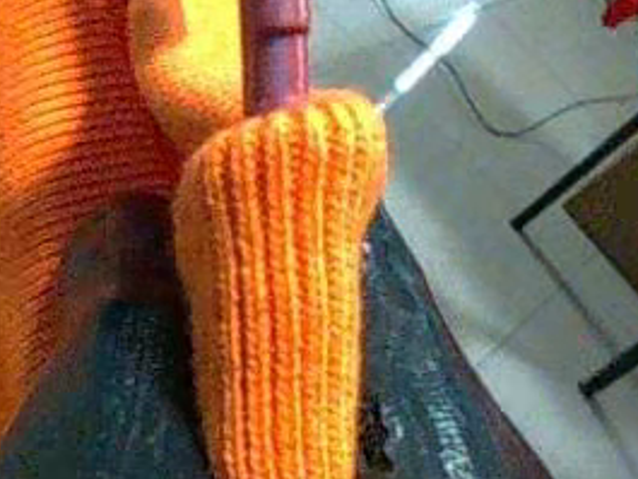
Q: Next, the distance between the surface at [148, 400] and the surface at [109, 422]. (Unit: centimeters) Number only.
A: 0.3
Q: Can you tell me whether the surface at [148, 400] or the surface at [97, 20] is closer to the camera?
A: surface at [148, 400]
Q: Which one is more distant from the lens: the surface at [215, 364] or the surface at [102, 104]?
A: surface at [102, 104]
